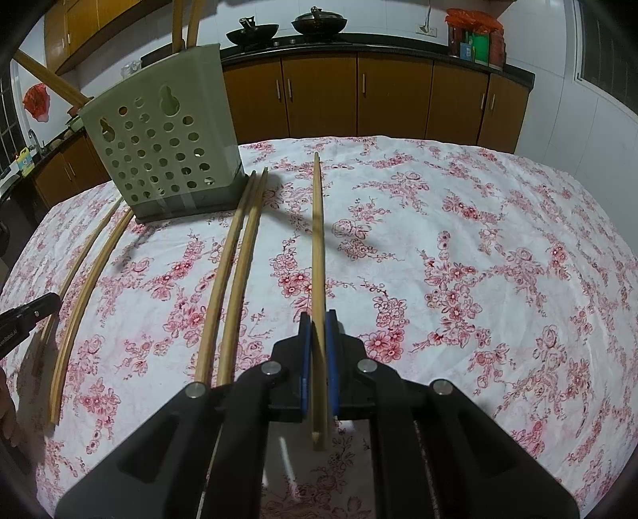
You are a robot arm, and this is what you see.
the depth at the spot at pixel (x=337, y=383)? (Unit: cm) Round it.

It's roughly 7 centimetres from the lens.

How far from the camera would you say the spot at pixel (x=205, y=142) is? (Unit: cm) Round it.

Approximately 16 centimetres.

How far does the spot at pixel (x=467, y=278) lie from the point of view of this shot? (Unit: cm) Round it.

It's 14 centimetres away.

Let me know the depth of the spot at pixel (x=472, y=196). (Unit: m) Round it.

0.21 metres or so.

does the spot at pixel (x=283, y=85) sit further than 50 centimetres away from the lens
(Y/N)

Y

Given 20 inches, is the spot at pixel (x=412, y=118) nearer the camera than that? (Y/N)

N

